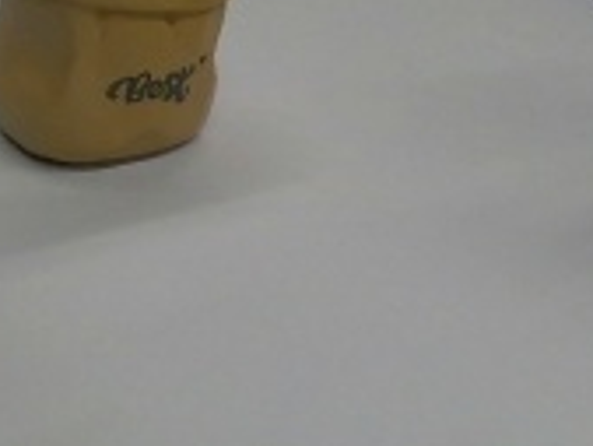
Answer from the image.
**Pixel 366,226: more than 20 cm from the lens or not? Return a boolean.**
true

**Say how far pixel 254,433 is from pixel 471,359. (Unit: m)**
0.079 m

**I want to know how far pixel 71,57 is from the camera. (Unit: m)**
0.238 m

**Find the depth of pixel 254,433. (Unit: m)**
0.192 m

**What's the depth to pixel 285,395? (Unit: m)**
0.205 m

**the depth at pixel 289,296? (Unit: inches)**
9.4 in

